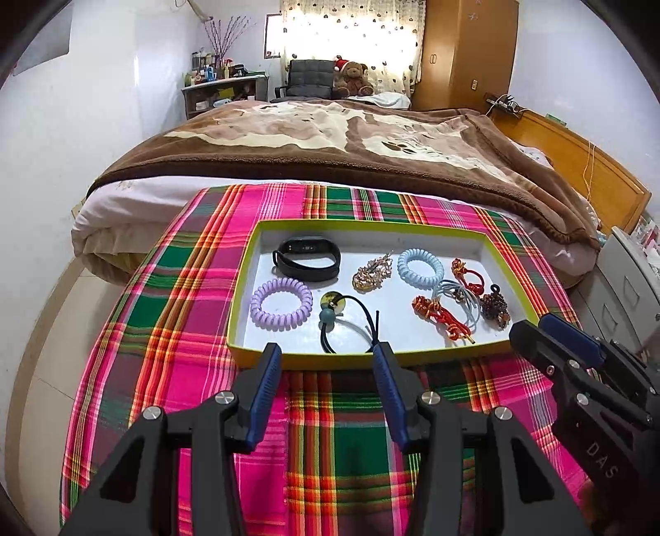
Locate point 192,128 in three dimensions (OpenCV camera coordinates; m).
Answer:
(-0.469, -0.545, 0.678)

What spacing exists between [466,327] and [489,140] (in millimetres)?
1424

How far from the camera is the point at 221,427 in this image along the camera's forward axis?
0.204 ft

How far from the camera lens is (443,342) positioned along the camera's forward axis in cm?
20.2

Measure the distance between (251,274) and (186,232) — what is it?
134mm

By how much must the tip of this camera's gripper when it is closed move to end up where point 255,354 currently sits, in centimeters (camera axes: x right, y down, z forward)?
(-4.6, 1.2, 2.8)

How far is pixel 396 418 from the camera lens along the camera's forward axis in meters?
0.074

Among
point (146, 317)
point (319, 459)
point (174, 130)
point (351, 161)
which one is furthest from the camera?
point (174, 130)

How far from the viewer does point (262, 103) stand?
4.515 feet

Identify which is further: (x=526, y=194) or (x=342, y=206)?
(x=526, y=194)

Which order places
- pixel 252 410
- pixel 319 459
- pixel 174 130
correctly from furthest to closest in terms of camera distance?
pixel 174 130 → pixel 319 459 → pixel 252 410

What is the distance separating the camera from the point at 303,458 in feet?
0.450

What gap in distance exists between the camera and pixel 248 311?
0.211 meters

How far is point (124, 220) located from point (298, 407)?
0.571 metres

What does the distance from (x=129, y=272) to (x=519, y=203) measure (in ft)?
3.345

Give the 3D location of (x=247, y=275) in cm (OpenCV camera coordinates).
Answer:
(-7.0, -0.8, 21.8)

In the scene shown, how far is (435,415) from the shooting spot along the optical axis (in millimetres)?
67

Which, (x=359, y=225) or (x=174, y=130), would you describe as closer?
(x=359, y=225)

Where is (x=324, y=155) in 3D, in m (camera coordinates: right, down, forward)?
(-0.003, -0.271, 0.488)

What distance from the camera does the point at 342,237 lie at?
27.1 centimetres

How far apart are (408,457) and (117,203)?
2.217 ft

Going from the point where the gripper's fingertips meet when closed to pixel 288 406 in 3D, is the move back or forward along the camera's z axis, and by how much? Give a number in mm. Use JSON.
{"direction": "forward", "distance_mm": 31}

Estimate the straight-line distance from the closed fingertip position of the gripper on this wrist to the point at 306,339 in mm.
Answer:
70

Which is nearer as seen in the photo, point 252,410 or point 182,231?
point 252,410

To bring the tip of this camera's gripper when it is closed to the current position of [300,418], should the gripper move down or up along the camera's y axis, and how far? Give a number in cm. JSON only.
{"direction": "down", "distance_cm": 5.8}

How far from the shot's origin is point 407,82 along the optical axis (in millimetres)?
1789

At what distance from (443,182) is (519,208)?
23.4 centimetres
